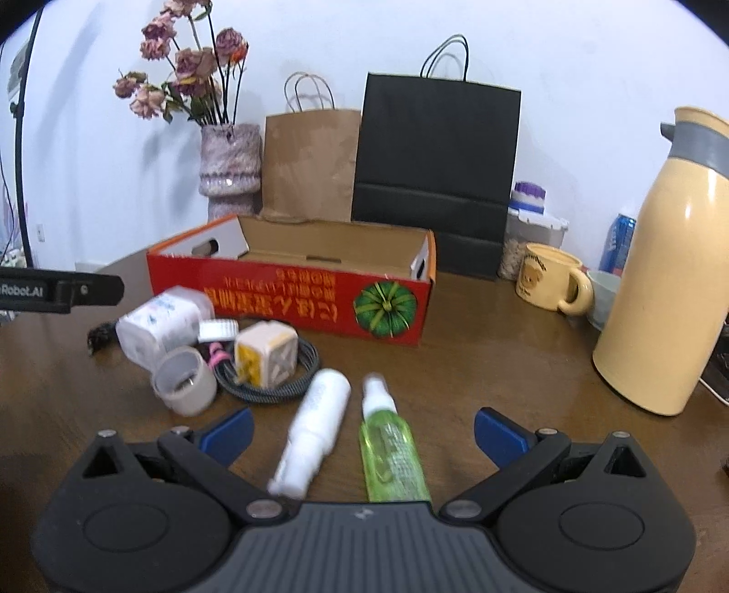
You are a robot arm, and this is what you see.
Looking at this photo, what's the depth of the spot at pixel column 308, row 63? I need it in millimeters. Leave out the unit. 545
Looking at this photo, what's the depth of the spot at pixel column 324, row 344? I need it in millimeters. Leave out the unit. 334
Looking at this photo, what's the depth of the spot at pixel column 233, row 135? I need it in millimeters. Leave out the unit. 546
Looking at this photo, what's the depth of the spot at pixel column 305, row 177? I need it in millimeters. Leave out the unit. 601
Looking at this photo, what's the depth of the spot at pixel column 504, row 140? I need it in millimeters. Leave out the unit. 445
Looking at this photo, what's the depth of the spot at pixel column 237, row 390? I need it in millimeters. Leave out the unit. 242
